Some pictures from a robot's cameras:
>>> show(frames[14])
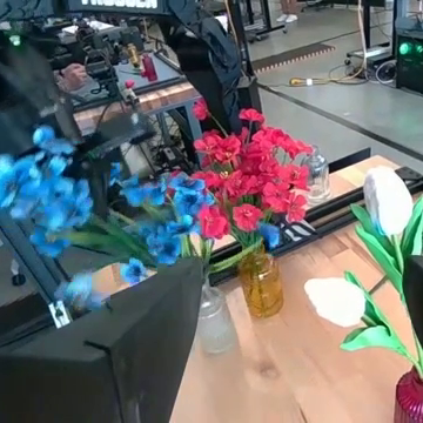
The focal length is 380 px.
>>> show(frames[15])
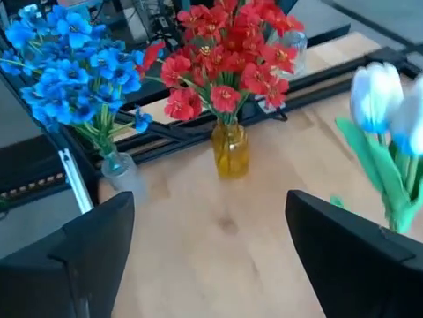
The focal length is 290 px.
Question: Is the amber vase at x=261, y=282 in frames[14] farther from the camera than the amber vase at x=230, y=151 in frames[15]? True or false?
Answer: true

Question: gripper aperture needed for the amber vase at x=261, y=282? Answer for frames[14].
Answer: around 61 mm

